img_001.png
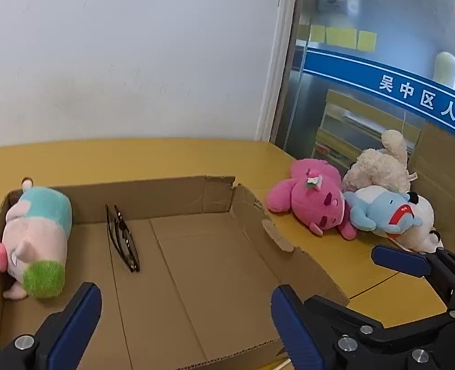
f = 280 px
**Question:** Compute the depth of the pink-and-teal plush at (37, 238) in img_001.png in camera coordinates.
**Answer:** 275 millimetres

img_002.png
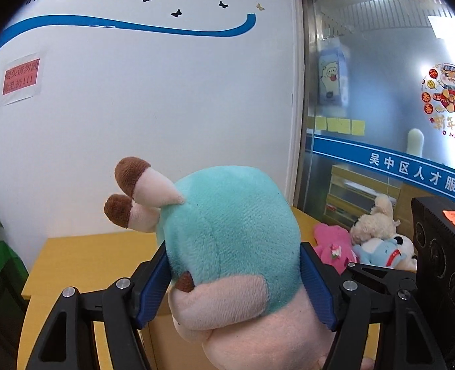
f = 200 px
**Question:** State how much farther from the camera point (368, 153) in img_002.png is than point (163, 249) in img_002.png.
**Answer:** 644 millimetres

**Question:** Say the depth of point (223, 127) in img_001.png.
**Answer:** 1069 millimetres

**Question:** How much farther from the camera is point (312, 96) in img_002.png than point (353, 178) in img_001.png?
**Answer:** 263 millimetres

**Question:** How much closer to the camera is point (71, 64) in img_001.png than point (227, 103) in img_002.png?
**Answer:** 151 millimetres

